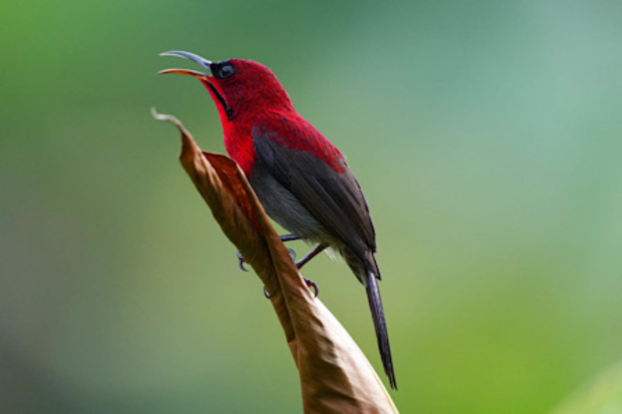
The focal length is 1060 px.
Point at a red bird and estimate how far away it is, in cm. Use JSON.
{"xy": [294, 170], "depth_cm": 31.5}
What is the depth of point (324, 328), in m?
0.202
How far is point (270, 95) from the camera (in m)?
0.304
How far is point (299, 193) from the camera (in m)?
0.320
